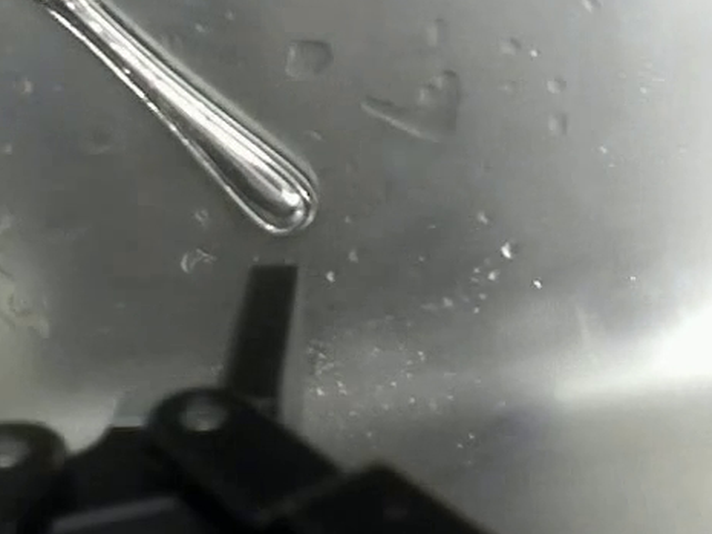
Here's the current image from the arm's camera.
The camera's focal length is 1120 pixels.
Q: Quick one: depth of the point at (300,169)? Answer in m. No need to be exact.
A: 0.35 m, roughly.
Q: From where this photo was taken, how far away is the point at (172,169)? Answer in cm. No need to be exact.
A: Its depth is about 35 cm.
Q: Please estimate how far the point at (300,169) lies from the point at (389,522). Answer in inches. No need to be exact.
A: Looks like 10 in.
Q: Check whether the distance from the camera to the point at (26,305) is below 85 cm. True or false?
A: True
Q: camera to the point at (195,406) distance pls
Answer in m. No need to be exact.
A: It's 0.12 m away.
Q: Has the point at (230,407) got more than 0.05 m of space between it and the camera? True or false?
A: True
